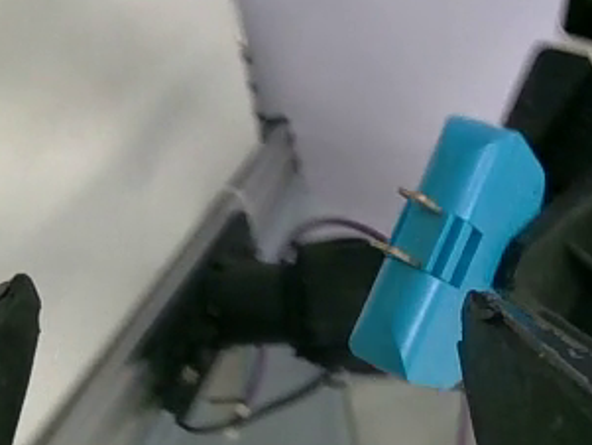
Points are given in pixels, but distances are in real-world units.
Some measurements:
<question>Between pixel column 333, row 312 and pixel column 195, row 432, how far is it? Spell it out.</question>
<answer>One hundred twenty-seven millimetres.</answer>
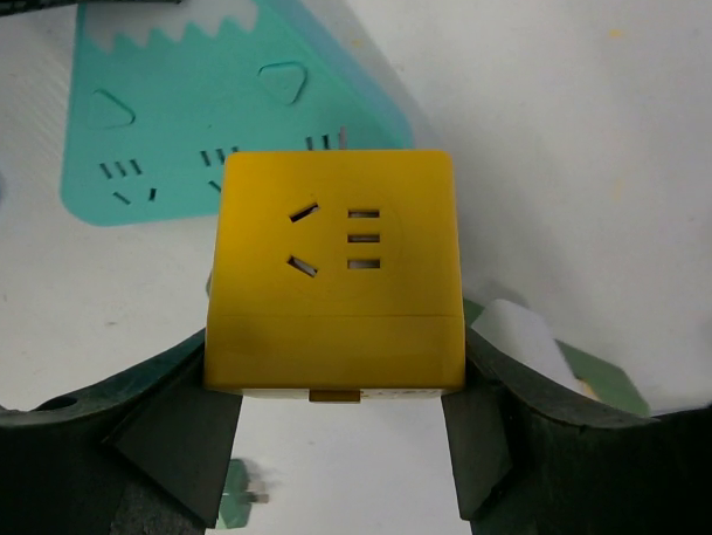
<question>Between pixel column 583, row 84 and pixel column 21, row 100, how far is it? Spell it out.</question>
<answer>Two hundred fifty-two millimetres.</answer>
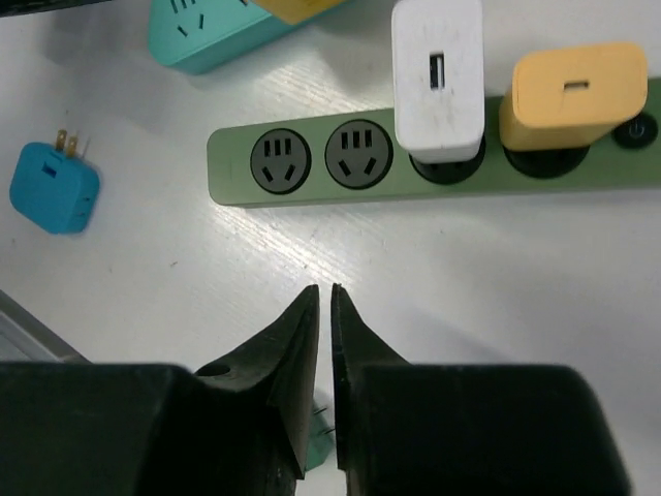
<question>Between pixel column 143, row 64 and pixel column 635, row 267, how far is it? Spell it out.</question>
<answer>Three hundred thirty-one millimetres.</answer>
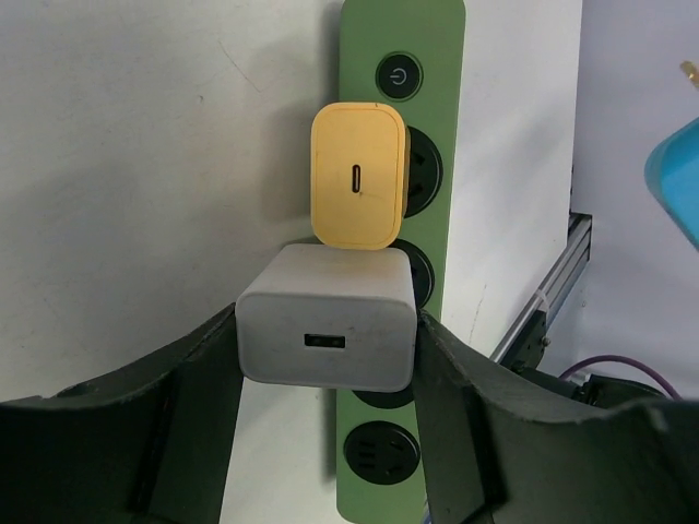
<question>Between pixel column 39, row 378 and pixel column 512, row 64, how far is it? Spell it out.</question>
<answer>Three hundred twenty-seven millimetres.</answer>
